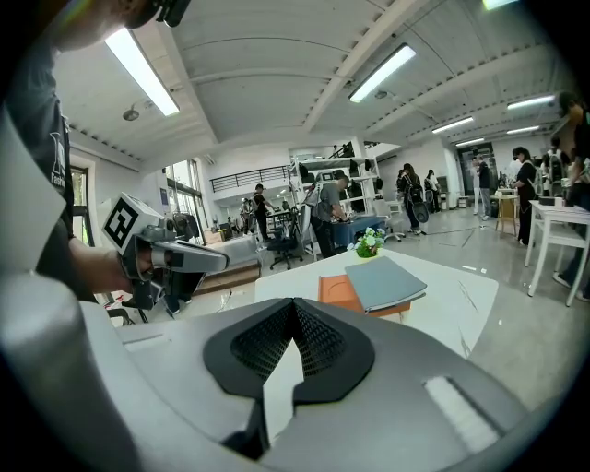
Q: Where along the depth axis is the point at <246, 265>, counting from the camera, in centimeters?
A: 259 cm
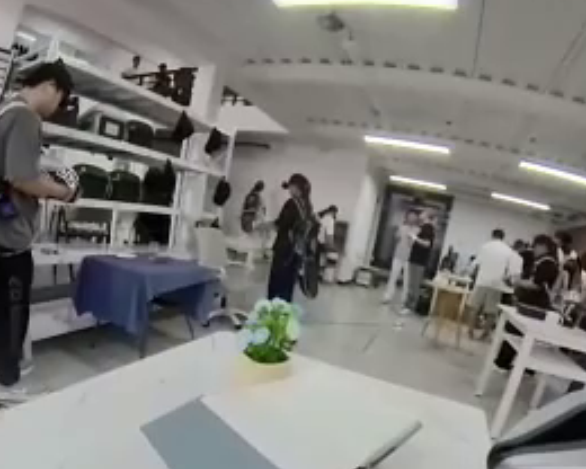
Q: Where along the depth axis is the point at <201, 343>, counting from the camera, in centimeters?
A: 79 cm
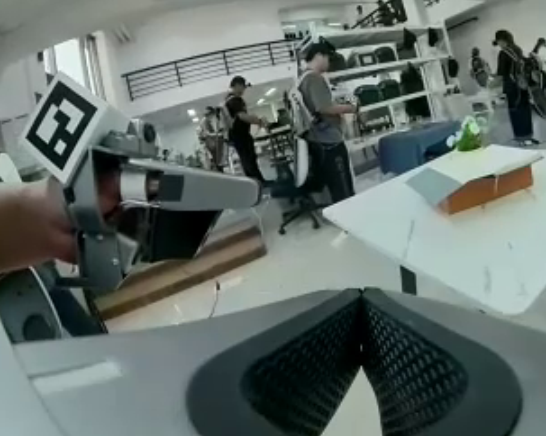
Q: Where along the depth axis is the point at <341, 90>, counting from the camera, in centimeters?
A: 259 cm
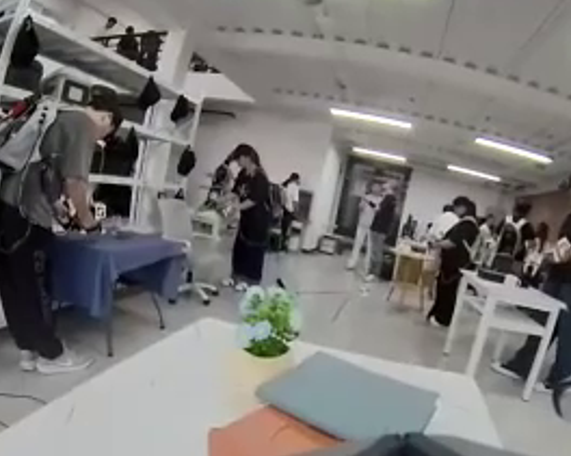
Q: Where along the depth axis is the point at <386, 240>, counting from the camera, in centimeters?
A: 520 cm
